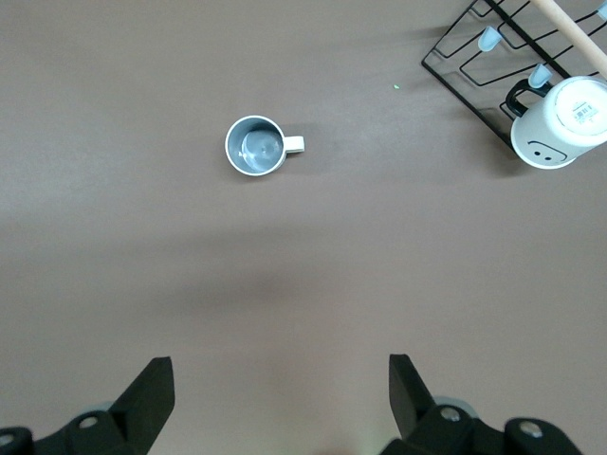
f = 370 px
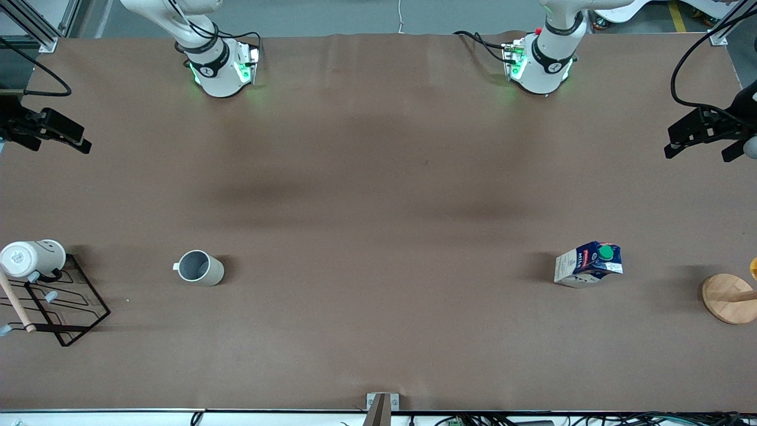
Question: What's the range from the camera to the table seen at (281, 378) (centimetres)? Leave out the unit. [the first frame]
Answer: 66.4

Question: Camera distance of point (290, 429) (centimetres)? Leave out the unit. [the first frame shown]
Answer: 68.0

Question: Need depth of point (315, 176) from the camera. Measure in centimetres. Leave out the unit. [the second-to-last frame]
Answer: 60.5

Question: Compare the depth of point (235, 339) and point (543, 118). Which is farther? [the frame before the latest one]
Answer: point (235, 339)

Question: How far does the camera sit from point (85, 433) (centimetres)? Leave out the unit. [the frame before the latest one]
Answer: 9.9

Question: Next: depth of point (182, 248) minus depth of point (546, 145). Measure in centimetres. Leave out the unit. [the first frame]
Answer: 16.6

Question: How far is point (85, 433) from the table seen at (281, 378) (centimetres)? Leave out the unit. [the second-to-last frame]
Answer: 60.4

